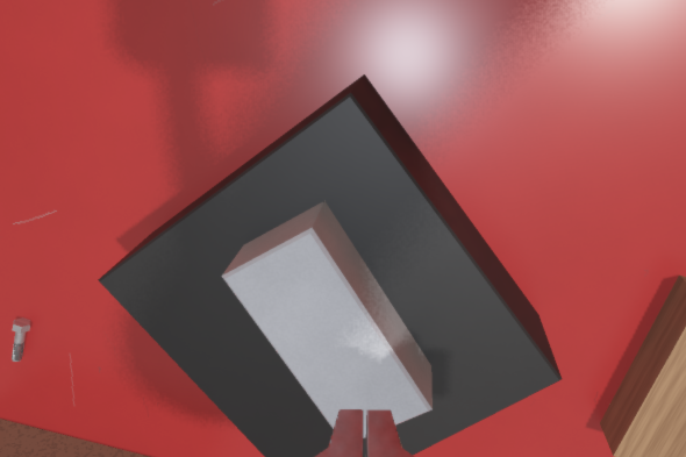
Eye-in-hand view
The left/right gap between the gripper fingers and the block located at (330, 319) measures 0.9 centimeters left.
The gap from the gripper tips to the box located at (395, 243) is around 5.7 centimeters.
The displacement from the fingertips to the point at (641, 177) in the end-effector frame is 9.7 centimeters right, 3.0 centimeters up and 8.5 centimeters forward.
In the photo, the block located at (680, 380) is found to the right of the gripper.
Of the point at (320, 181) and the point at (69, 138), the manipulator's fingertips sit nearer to the point at (320, 181).
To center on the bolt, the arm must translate left.
